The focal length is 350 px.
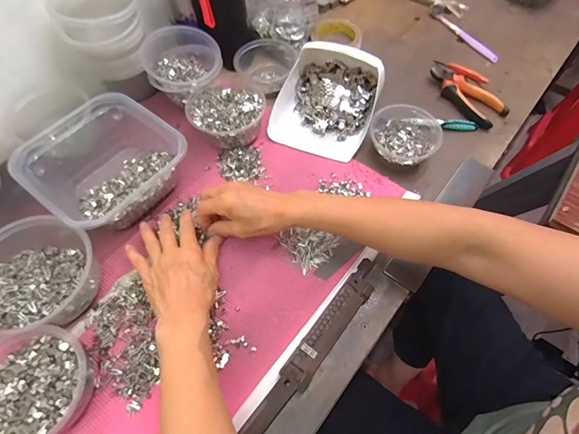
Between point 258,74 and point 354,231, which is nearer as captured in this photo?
point 354,231

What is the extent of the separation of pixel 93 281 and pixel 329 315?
296 mm

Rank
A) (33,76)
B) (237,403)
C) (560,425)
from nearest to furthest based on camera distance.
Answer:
(560,425) < (237,403) < (33,76)

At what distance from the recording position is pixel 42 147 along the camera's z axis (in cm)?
48.1

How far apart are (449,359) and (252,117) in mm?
533

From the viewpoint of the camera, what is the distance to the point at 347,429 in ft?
1.747

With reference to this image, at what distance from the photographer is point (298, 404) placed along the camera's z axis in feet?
1.291

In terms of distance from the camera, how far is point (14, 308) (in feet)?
1.309

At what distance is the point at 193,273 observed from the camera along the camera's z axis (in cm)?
40.4

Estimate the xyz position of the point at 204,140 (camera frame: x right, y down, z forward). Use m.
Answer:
(-0.133, -0.121, 0.564)

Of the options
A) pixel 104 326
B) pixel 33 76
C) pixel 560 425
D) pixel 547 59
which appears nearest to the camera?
pixel 560 425

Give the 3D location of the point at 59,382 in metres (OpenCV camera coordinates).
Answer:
(-0.224, 0.162, 0.359)

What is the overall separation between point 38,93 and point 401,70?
23.45 inches

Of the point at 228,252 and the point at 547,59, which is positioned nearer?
the point at 228,252

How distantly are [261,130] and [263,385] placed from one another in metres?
0.371

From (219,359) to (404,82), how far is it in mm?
559

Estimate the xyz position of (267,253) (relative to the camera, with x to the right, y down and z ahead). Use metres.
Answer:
(-0.029, 0.049, 0.470)

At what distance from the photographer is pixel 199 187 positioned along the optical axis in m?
0.526

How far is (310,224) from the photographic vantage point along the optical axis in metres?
0.411

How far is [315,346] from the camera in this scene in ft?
1.322

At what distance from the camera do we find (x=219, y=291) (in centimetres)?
44.3

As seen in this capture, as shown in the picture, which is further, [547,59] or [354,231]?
[547,59]

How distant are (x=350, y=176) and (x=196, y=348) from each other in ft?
1.032
